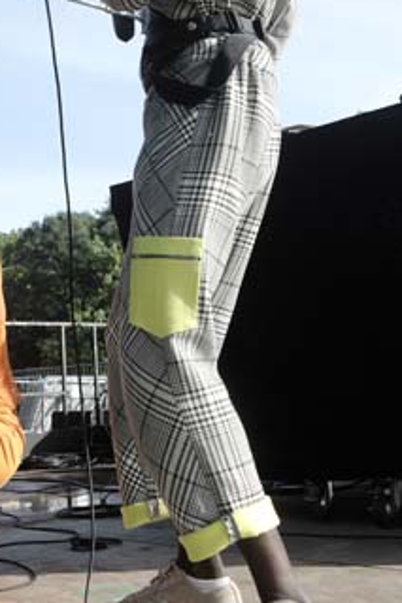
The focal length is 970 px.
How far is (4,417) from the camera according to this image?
2.55 metres

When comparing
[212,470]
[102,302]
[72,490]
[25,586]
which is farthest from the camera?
[102,302]

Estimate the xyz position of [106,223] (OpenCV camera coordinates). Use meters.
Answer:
(-4.43, -3.68, 45.06)

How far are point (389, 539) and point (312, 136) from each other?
49.9 inches

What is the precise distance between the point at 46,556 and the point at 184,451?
1454 millimetres

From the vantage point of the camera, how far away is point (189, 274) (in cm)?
161

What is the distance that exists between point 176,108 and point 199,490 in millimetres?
653

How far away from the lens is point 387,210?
9.77 ft

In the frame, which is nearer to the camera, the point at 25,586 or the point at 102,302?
the point at 25,586

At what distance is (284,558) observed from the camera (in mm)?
1609

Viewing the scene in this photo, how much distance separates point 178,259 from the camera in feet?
5.29

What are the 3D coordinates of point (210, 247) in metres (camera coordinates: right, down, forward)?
(0.02, -0.09, 1.64)

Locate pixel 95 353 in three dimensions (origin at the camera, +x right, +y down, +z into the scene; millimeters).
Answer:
(-864, 421, 7917)

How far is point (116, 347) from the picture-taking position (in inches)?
73.4

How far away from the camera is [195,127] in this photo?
1659mm

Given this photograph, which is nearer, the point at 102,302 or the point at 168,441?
the point at 168,441

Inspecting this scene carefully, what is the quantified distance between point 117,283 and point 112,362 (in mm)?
185

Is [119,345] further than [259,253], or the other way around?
[259,253]

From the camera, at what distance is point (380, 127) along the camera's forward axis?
2.96 meters

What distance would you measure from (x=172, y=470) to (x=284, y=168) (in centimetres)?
176

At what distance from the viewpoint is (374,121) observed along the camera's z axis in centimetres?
296

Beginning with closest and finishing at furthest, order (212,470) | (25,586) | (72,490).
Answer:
1. (212,470)
2. (25,586)
3. (72,490)

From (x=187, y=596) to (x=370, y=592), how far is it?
544 mm
